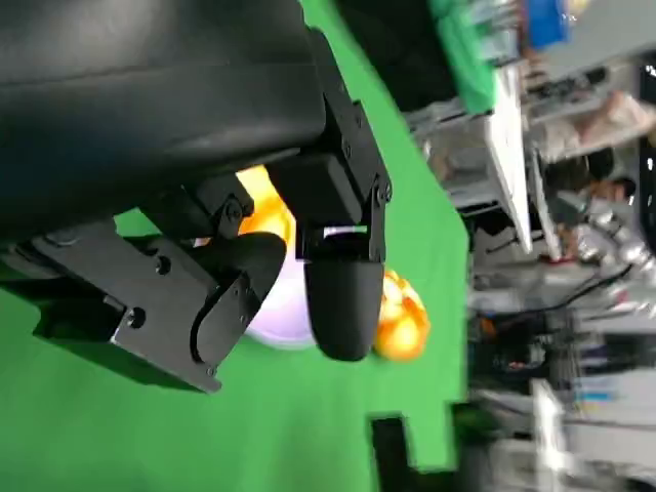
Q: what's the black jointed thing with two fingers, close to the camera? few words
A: a robot gripper
Q: Is point <625, 437> nearer to the camera than point <318, 402>, or the other way round?
A: point <318, 402>
Q: Need the closer of point <376, 391> and the spot at <264, 209> to the camera.
A: the spot at <264, 209>
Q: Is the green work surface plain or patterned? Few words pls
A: plain, solid green
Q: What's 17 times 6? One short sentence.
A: 17 times 6 is 102.
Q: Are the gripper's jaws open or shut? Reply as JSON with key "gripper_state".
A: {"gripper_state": "open"}
